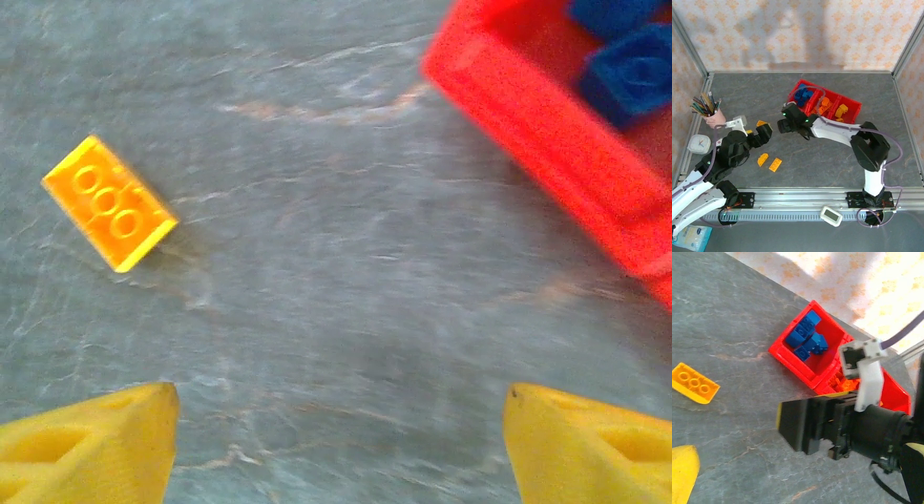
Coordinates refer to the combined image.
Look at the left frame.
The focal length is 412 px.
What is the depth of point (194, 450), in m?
0.175
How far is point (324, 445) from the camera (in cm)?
16.9
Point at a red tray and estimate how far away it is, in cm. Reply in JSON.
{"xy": [526, 106], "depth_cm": 15.1}
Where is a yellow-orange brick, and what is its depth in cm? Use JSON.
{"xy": [108, 203], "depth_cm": 18.7}
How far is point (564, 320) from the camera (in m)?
0.168
